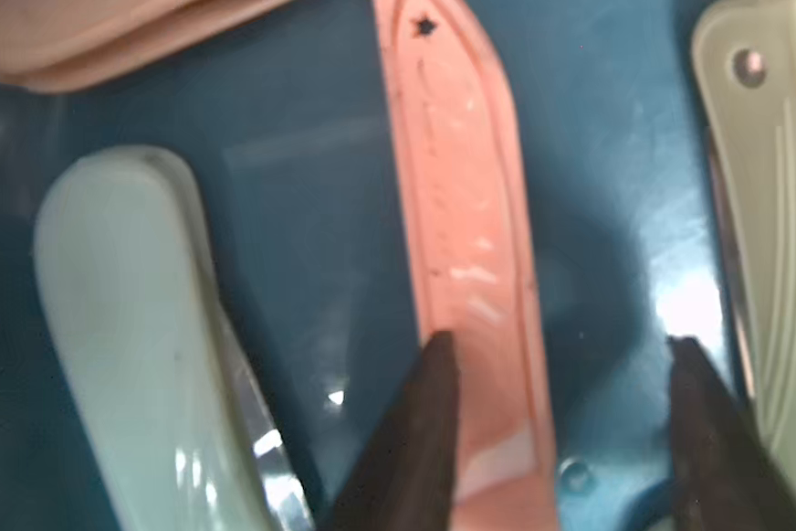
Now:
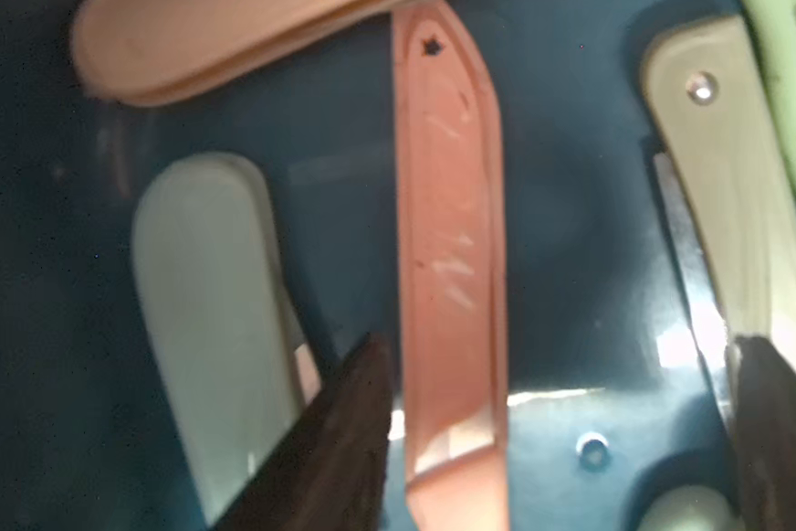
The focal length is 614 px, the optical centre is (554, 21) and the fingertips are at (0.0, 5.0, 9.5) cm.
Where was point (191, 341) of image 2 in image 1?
[109, 366]
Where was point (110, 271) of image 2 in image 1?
[10, 287]
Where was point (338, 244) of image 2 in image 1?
[283, 249]
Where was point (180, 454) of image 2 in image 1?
[102, 492]
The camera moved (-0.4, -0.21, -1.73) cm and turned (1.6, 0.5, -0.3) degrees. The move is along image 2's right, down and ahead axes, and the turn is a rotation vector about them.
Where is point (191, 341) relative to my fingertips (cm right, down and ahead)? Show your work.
In image 1: (109, 366)
Lens distortion: small
With the camera's turn undone = (109, 366) rotated by (-1.6, -0.5, 0.3) degrees = (91, 389)
Disparity in x = 91 − 191 = -100 px
Pixels from centre = 91 − 554 = -463 px
Depth = (focal length × move right − pixels from centre × move ahead) ÷ disparity = (614 × (-0.4) − (-463) × (-1.73)) ÷ (-100) = (-245.6 − 800.99) ÷ (-100) = -1046.59 ÷ (-100) = 10.5 cm
Right of the camera ≈ -6.2 cm
Down from the camera ≈ 5.1 cm
From the fingertips = (right, down, depth) − fingertips = (-6.2, 5.1, 10.5) − (0.0, 5.0, 9.5) = (-6.2, 0.1, 1.0) cm
Would closing now pinch that exact spot? no
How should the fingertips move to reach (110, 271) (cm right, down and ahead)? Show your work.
In image 1: (10, 287)
Lens distortion: small
With the camera's turn undone = (10, 287) rotated by (-1.6, -0.5, 0.3) degrees = (-8, 307)
Disparity in x = -8 − 110 = -118 px
Pixels from centre = -8 − 554 = -562 px
Depth = (focal length × move right − pixels from centre × move ahead) ÷ disparity = (614 × (-0.4) − (-562) × (-1.73)) ÷ (-118) = (-245.6 − 972.26) ÷ (-118) = -1217.86 ÷ (-118) = 10.3 cm
Right of the camera ≈ -7.5 cm
Down from the camera ≈ 3.9 cm
From the fingertips = (right, down, depth) − fingertips = (-7.5, 3.9, 10.3) − (0.0, 5.0, 9.5) = (-7.5, -1.1, 0.8) cm
Would closing now pinch that exact spot? no
